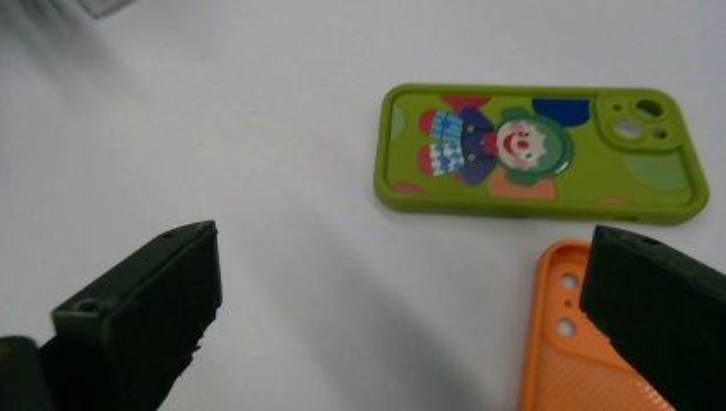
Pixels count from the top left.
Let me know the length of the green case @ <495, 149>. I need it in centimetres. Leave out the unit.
15.0
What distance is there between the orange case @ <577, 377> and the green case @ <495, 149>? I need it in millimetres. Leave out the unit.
106
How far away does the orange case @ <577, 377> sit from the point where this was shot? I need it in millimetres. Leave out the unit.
145
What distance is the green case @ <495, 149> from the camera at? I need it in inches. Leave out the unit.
7.3
